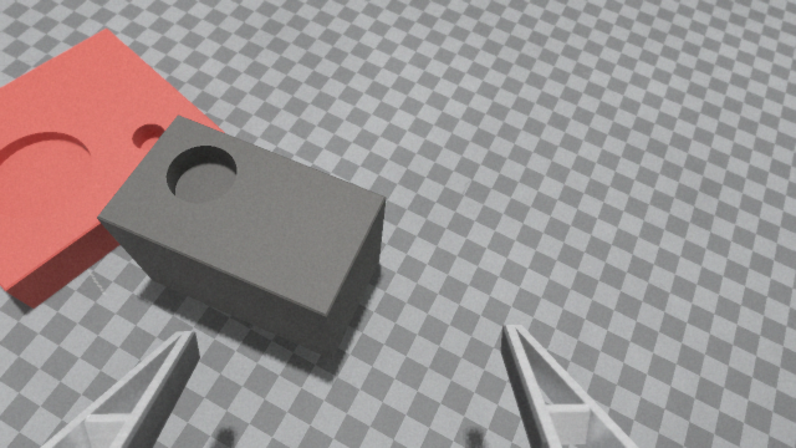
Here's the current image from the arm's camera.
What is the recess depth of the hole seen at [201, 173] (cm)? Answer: 0.8 centimetres
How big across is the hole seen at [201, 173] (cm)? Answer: 1.9 centimetres
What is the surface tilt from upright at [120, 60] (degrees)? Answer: 90°
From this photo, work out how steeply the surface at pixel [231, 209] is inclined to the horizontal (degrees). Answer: 0°
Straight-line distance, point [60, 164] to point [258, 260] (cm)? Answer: 9.7 centimetres
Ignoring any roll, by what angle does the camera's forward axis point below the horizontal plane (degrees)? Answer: 62°
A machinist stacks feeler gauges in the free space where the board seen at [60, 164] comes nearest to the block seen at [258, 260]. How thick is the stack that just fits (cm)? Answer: 0.6 centimetres
